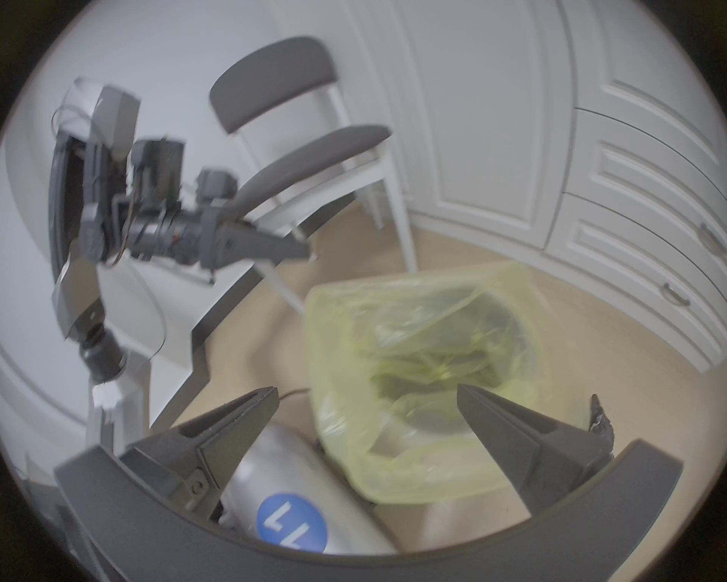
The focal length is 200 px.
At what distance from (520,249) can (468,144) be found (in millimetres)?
333

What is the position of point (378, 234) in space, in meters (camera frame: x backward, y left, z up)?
(-0.830, -0.064, 0.249)

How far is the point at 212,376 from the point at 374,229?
0.976 meters

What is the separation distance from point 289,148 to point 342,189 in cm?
69.9

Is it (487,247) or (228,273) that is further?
(228,273)

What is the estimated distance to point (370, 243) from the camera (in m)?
0.808

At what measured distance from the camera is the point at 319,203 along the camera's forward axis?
1.161ft

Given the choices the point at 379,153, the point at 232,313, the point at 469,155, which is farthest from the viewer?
the point at 232,313

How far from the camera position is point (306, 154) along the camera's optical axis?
1.029ft

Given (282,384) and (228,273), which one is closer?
(282,384)

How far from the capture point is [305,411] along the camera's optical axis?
1.555 ft

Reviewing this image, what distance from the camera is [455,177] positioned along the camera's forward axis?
473 millimetres

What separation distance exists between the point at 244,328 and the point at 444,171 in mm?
965

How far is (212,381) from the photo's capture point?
2.163 ft

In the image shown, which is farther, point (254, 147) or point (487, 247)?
point (254, 147)

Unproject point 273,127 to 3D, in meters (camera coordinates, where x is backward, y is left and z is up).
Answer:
(-0.666, 0.399, 0.732)

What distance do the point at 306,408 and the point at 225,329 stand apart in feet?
2.129

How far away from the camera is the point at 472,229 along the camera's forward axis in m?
0.574

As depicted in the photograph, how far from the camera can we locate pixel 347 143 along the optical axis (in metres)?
0.278

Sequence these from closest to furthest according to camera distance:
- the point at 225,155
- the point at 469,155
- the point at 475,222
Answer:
the point at 469,155, the point at 475,222, the point at 225,155

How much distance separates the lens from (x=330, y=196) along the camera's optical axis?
349mm

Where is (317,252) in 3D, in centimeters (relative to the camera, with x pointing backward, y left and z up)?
(-91.4, 21.7, 18.7)

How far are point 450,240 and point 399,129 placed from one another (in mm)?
409
